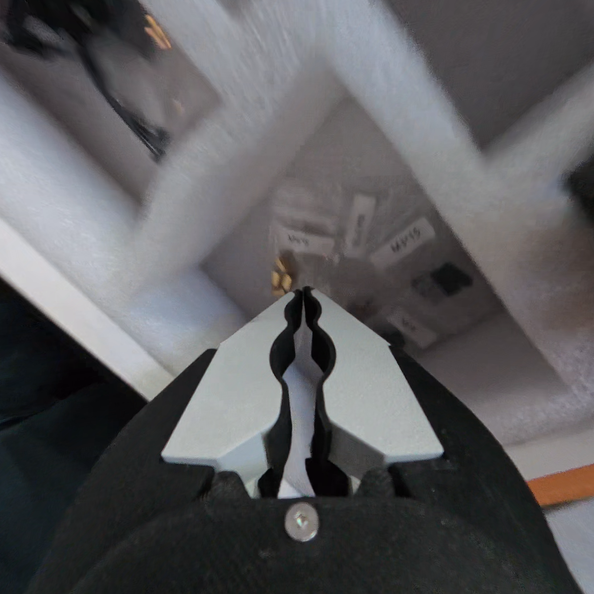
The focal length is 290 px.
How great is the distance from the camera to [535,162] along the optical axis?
0.233 ft

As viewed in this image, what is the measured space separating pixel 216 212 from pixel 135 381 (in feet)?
0.261

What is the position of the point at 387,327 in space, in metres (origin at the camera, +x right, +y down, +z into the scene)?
(0.051, 0.018, 0.160)

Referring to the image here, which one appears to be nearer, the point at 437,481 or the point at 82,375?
the point at 437,481

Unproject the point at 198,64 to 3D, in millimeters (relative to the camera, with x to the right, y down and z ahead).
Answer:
(-26, -62, 85)

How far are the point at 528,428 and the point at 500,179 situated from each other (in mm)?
81

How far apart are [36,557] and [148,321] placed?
0.712 feet

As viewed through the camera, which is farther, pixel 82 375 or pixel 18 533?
pixel 82 375

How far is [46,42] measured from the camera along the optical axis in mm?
142

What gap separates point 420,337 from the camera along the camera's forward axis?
157 mm

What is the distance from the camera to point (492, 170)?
7.4cm

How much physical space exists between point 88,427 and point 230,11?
1.016 ft

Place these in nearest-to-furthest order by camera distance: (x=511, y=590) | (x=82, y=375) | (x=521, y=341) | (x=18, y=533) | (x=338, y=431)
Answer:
(x=511, y=590) < (x=338, y=431) < (x=521, y=341) < (x=18, y=533) < (x=82, y=375)

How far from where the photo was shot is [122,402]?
10.84 inches

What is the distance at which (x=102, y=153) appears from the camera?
0.555 feet

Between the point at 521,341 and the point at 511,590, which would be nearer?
the point at 511,590

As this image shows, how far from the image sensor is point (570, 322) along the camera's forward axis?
81 millimetres

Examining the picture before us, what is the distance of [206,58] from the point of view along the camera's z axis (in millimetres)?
83

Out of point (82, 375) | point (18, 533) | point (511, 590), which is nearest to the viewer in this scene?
point (511, 590)

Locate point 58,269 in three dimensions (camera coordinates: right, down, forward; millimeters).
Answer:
(-100, -10, 128)

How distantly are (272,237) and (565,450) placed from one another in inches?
5.82

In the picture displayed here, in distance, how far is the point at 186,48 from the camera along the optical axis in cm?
8.4

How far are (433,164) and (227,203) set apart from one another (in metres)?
0.080
